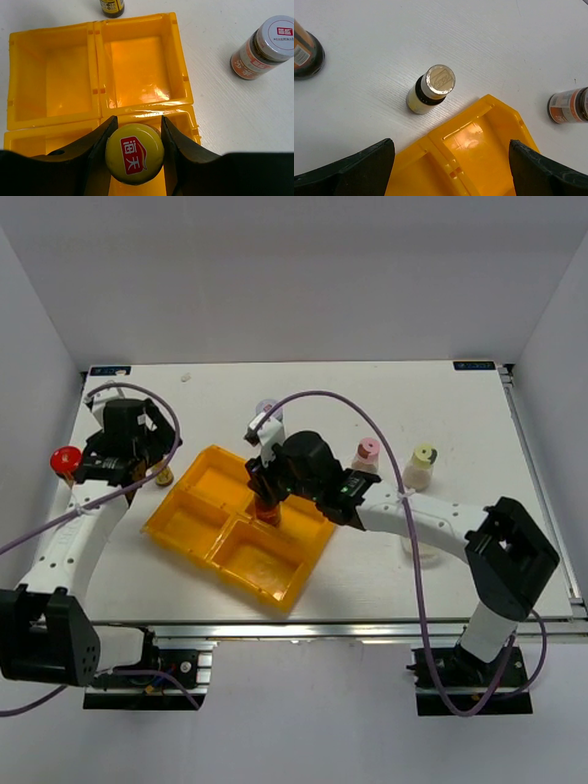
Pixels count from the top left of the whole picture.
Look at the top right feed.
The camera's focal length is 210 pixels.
Looking down the gripper's axis, the fingertips are behind the dark orange-labelled bottle at <304, 52> by 12.5 cm.
Measured at the fingertips, my distance to the silver-purple-capped jar at <585, 104> is 27.2 cm.
The dark orange-labelled bottle at <304, 52> lies to the gripper's left.
To reach the small gold-capped bottle at <431, 88>, the hand has to go left.
The small gold-capped bottle at <431, 88> appears at a camera distance of 18.1 cm.
